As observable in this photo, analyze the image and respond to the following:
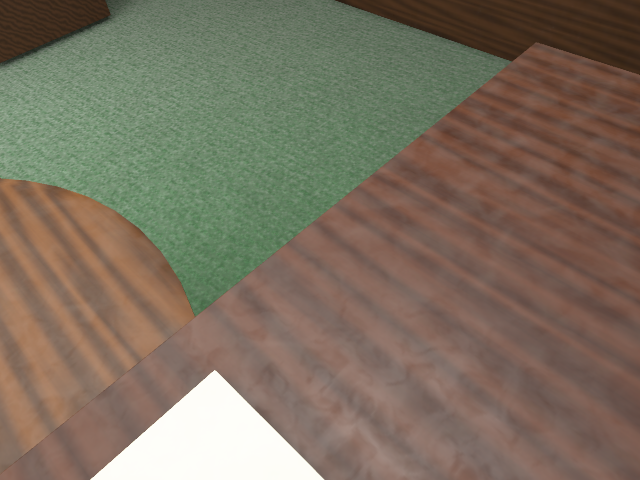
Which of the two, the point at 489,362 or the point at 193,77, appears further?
the point at 193,77

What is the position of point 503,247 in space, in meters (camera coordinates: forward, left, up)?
(0.674, -0.249, -0.010)

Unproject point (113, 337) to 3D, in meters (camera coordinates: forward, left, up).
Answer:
(0.675, 0.281, -0.133)

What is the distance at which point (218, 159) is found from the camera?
2.048 m

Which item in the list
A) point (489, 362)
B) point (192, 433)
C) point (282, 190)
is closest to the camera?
point (192, 433)

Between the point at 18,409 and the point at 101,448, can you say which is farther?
the point at 18,409

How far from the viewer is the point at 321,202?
1842mm

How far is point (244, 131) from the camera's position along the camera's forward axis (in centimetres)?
216.2

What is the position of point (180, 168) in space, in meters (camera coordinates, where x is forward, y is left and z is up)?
(2.027, 0.570, 0.292)

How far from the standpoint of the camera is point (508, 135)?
0.828m

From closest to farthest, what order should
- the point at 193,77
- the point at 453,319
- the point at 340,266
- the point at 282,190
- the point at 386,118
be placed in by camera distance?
1. the point at 453,319
2. the point at 340,266
3. the point at 282,190
4. the point at 386,118
5. the point at 193,77

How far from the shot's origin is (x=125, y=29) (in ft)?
9.472

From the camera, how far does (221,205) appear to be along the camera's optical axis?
186.9 cm

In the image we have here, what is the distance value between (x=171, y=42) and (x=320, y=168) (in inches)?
54.72

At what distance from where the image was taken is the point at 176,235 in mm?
1783

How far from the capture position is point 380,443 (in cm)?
51.6

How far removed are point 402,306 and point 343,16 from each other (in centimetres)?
256.2

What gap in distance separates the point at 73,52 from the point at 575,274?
9.555 feet

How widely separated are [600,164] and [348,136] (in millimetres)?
1395

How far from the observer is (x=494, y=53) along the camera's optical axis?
2.416 metres

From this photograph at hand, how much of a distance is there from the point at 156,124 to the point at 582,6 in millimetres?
1868

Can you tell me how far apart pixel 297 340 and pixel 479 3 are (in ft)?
7.371
